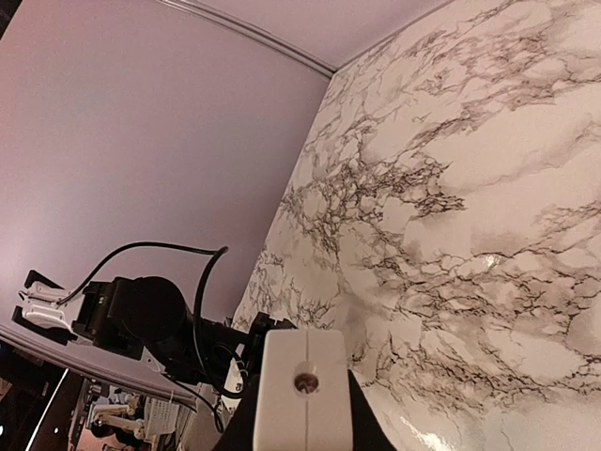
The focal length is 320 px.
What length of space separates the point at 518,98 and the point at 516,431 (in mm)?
262

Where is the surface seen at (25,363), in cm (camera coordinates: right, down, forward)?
(-88.2, 46.1, 74.2)

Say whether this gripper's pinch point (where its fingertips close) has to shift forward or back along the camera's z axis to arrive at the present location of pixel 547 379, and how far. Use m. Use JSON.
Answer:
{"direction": "forward", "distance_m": 0.041}

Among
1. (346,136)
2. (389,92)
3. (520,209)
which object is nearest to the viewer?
(520,209)

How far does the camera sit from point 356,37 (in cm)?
62.9

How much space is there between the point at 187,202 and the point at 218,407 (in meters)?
0.487

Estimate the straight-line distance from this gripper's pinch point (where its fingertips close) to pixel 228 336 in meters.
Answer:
0.235

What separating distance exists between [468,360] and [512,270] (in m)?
0.072

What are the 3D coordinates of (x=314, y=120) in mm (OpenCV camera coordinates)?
(55, -270, 827)

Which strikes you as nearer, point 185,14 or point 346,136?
point 346,136

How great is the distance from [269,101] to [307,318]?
57.7cm

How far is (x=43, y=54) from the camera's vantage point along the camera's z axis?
59.8 cm

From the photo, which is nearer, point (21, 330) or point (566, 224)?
point (566, 224)

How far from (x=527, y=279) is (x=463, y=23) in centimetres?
33.8

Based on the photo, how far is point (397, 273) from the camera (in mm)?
307

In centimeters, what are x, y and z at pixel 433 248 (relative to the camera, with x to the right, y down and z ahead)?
(12.7, 2.3, 27.5)

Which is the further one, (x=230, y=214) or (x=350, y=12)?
(x=230, y=214)

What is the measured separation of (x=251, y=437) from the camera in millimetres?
60

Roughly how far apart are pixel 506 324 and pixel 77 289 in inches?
16.96

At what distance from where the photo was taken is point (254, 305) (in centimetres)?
66.7

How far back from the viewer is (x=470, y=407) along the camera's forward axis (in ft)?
0.575

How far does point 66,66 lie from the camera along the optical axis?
625mm

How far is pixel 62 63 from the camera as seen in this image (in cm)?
62.1

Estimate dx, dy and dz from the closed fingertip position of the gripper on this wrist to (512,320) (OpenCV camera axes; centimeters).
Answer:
(14.5, 1.4, 8.2)

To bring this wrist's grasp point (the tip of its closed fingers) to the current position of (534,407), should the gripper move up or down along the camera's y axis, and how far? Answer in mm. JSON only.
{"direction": "down", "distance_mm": 59}

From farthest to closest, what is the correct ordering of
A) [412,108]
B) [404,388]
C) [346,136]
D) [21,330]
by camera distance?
[21,330] → [346,136] → [412,108] → [404,388]

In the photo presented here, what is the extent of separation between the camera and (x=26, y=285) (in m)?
0.370
